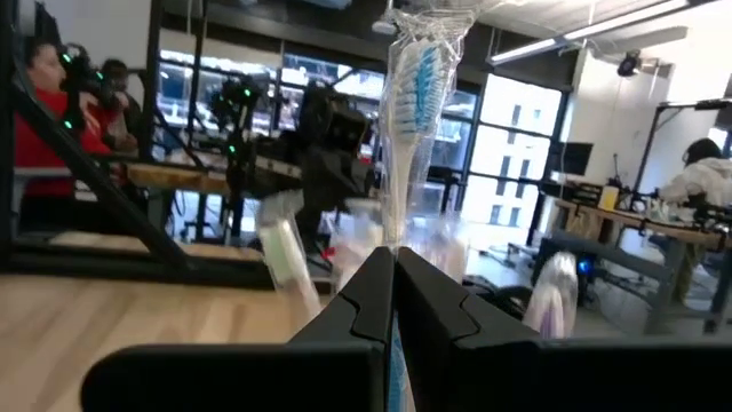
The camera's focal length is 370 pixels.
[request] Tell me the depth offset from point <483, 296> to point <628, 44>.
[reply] 3.90 m
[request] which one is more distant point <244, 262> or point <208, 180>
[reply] point <208, 180>
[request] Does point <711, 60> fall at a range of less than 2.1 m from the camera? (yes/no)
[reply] no
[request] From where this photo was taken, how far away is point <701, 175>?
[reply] 2.81 m
